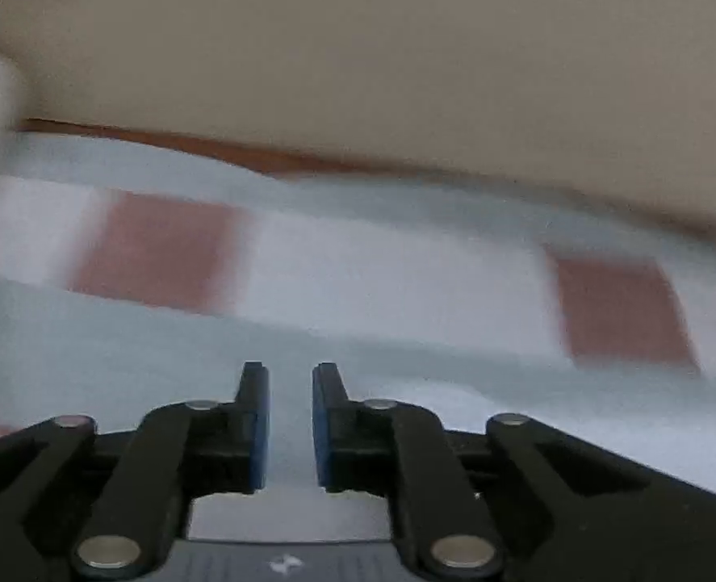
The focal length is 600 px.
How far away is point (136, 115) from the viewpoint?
0.292 metres

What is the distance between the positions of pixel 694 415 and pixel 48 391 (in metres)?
0.229

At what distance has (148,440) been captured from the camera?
0.088 meters

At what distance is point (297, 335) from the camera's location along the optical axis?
208 mm

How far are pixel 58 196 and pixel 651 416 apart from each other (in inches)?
10.25

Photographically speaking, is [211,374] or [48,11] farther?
[48,11]

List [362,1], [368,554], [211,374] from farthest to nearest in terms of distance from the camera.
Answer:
[362,1]
[211,374]
[368,554]

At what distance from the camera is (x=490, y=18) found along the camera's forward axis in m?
0.250

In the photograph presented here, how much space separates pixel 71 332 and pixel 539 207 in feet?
0.708

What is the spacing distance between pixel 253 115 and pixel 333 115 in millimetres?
41

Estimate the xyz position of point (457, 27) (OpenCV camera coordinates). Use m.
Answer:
(0.048, -0.120, 0.255)

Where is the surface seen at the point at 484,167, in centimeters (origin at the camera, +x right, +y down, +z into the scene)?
(6.6, -6.3, 30.1)

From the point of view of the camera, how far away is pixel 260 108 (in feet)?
0.943

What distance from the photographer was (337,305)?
0.220m

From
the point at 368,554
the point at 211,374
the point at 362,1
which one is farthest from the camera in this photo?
the point at 362,1

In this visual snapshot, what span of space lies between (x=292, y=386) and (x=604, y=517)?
13.5 centimetres

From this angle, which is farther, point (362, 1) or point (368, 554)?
point (362, 1)

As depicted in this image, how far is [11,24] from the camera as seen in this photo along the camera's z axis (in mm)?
256

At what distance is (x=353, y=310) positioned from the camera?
8.66 inches

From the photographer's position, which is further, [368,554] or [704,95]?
[704,95]

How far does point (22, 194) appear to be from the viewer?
0.237m

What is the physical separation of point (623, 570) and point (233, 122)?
27.9cm

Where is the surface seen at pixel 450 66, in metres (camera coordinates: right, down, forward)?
(0.046, -0.105, 0.268)
